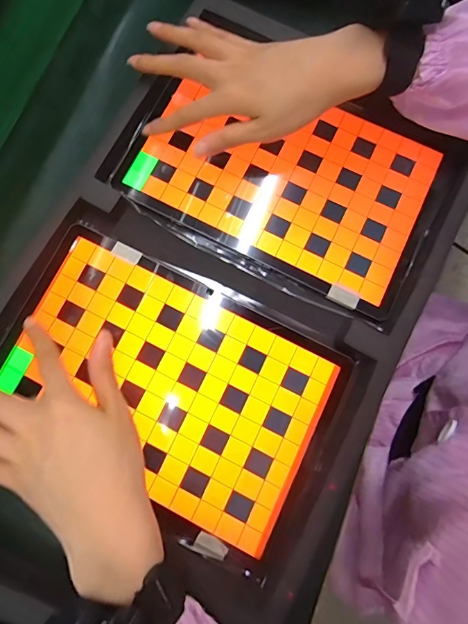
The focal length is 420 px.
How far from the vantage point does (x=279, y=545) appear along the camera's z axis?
1.063ft

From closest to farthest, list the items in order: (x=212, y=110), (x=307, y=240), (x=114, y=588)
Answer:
1. (x=114, y=588)
2. (x=212, y=110)
3. (x=307, y=240)

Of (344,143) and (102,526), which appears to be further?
(344,143)

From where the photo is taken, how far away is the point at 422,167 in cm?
34.9

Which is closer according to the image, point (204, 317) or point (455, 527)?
point (455, 527)

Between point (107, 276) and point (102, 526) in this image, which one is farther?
point (107, 276)

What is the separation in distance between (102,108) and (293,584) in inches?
15.87

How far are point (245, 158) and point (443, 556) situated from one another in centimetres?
29.9

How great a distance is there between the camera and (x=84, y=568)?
0.249 m

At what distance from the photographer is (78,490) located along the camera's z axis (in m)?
0.253

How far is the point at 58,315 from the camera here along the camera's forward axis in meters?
0.331

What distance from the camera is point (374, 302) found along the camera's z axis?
0.339 m

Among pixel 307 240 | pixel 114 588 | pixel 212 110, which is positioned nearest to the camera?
pixel 114 588

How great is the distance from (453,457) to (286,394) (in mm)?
113

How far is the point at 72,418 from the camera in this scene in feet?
0.901

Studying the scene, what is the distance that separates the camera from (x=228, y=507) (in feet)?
1.074

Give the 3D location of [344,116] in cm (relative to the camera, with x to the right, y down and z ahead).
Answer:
(9.8, -17.3, 35.1)

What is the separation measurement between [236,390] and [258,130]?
0.199m

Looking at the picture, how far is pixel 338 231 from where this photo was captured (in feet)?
1.127

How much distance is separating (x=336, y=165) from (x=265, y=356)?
17.3cm

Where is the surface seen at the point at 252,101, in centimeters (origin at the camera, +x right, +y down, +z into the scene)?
(1.3, -15.7, 29.1)

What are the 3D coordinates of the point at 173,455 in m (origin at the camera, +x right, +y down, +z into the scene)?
(-0.045, 0.103, 0.328)

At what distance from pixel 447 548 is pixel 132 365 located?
22.8 centimetres
